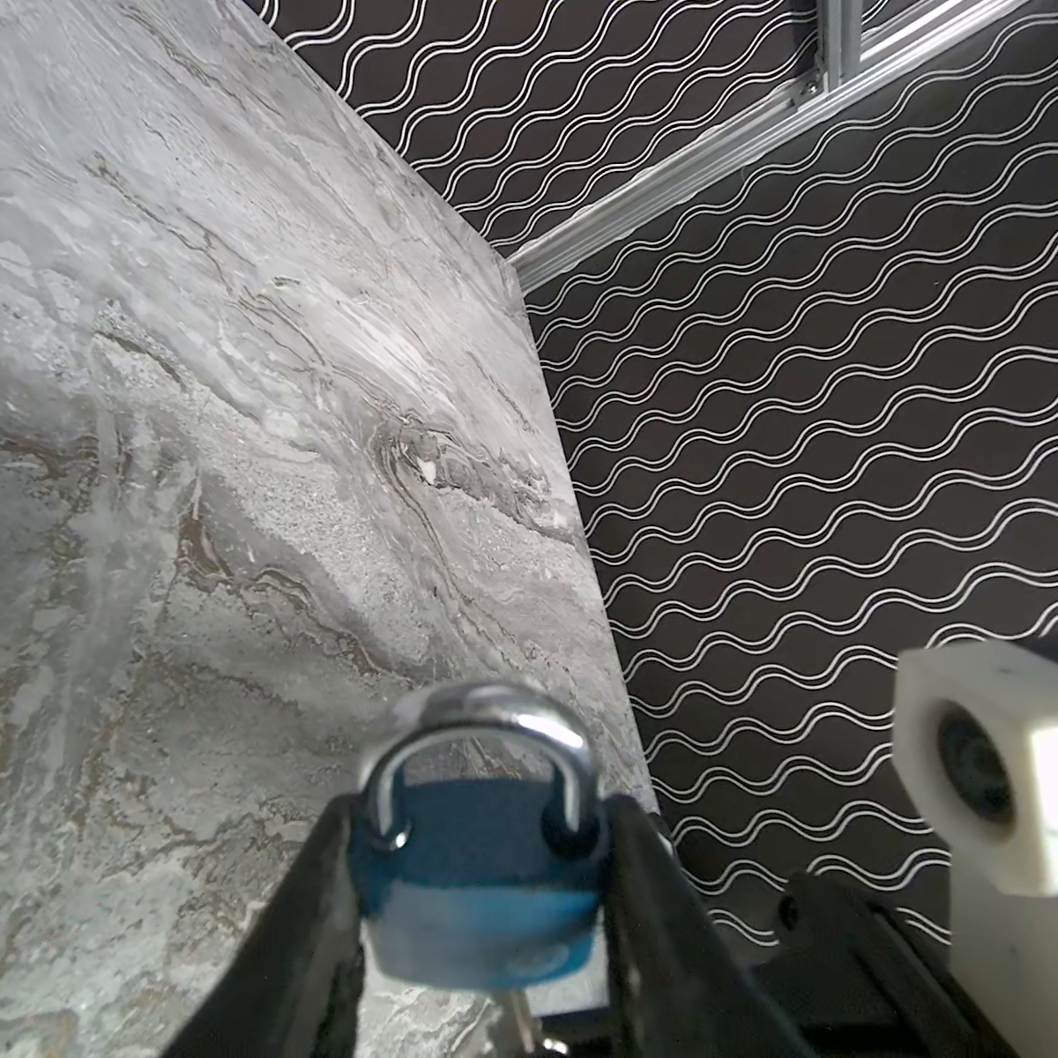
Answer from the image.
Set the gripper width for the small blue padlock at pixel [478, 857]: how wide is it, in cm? It measures about 3.5 cm.
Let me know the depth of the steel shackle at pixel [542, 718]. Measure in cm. It's 7.2 cm away.
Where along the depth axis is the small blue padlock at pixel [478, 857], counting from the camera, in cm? The depth is 8.0 cm.
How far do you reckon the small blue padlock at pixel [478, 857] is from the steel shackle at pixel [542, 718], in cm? Straight line: 2.3 cm.
